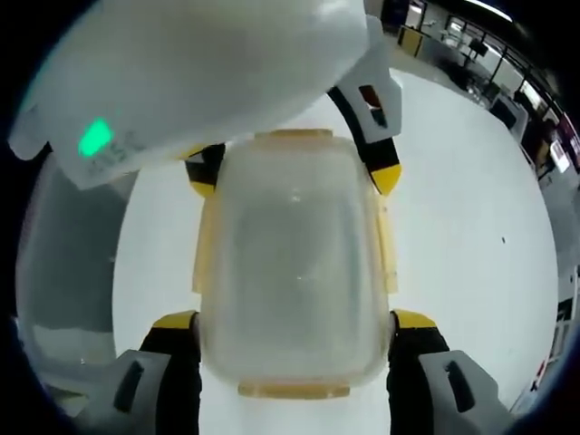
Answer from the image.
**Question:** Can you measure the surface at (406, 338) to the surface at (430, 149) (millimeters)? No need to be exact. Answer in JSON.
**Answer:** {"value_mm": 287}

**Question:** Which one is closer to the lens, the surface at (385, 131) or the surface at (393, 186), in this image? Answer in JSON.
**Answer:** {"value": "surface at (385, 131)"}

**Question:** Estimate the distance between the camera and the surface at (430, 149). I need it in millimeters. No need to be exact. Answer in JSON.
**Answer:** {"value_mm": 228}

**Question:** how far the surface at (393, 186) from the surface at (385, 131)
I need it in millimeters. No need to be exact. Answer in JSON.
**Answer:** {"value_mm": 47}

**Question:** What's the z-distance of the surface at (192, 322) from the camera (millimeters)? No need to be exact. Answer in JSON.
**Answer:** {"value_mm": 78}

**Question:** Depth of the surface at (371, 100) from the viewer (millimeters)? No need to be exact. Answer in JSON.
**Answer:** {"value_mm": 69}

